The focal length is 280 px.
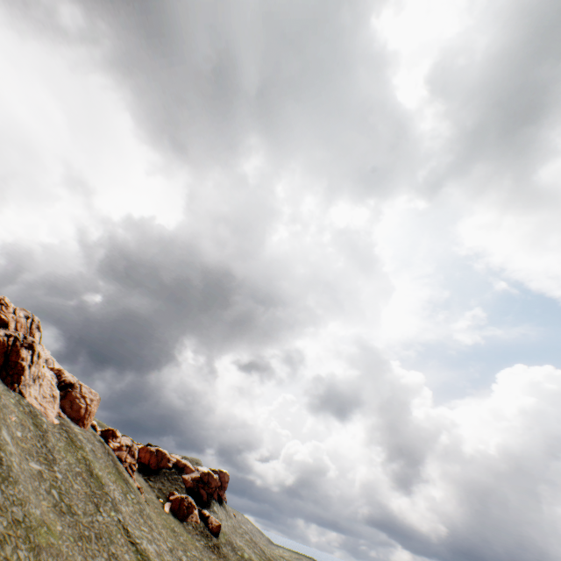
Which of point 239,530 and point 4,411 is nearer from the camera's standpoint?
point 4,411

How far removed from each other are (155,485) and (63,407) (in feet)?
94.9

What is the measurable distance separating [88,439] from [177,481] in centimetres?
2928

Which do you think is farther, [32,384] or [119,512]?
[32,384]

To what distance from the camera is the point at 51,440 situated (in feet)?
119

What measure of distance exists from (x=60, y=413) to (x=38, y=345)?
11.3m

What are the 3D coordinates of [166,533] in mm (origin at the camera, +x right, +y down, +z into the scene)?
(-19046, 42430, 47062)

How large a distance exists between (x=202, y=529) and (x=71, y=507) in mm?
37535

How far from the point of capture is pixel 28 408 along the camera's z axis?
1476 inches

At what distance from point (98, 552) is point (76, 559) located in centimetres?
418

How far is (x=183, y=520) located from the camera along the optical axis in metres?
56.2

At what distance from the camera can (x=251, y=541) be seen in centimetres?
7275

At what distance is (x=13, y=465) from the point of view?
25.7 m

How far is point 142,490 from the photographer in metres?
50.0

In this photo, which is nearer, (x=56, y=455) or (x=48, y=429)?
(x=56, y=455)

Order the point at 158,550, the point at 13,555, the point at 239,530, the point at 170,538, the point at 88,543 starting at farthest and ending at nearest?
the point at 239,530
the point at 170,538
the point at 158,550
the point at 88,543
the point at 13,555

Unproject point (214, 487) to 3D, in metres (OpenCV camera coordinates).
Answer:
(-16.52, 51.73, 70.00)

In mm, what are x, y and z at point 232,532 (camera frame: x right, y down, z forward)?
(-11507, 60701, 67562)

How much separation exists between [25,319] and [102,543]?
1992 inches

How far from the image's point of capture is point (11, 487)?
2366cm

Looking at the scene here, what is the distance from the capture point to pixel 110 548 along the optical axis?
30141 mm

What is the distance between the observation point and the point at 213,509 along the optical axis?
2611 inches

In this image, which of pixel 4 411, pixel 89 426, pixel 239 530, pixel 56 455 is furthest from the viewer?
pixel 239 530
